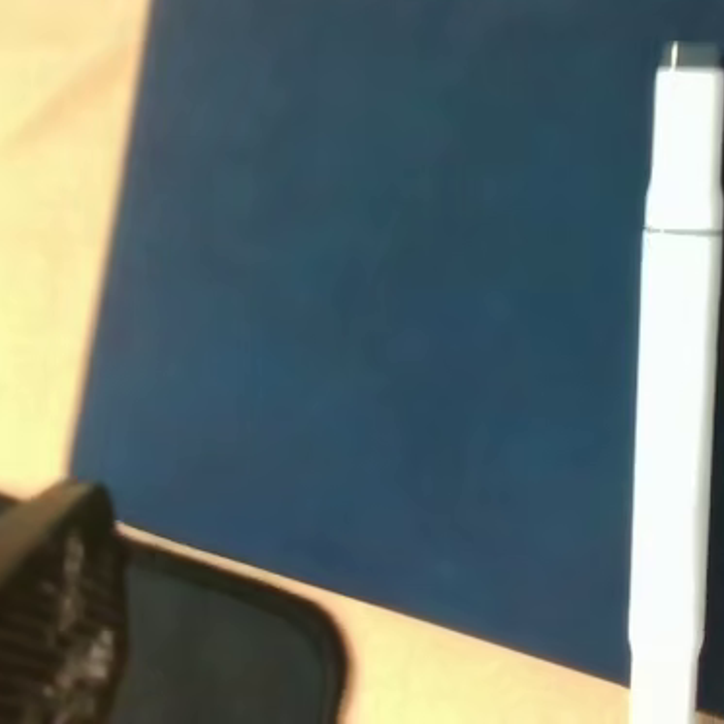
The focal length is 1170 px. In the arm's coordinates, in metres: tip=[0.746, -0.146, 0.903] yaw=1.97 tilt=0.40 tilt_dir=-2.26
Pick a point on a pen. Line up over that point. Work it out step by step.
Pen: pixel (680, 375)
Spot straight below the gripper: (656, 394)
Error right in the picture ≈ 0.005 m
Error up in the picture ≈ 0.004 m
Picture right, in the arm's axes = (cos(yaw), sin(yaw)) = (cos(1.97), sin(1.97)) = (-0.389, 0.921)
Picture up, in the arm's axes = (-sin(yaw), cos(yaw)) = (-0.921, -0.389)
Move = error right × picture right + error up × picture up = 0.005 × (-0.389, 0.921) + 0.004 × (-0.921, -0.389) = (-0.006, 0.003) m
Goal = tip + move = (0.746, -0.146) + (-0.006, 0.003) = (0.740, -0.143) m
Distance to move = √((-0.006)² + 0.003²) = 0.007 m
Lined up to begin with (within 0.02 m)? 0.007 < 0.02, so yes
